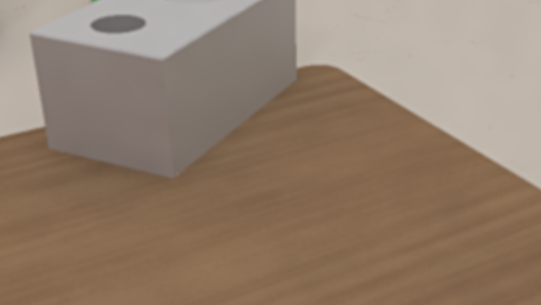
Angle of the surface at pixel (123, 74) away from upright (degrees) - 0°
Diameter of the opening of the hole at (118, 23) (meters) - 0.014 m
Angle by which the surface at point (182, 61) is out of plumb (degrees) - 0°
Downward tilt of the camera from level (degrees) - 27°
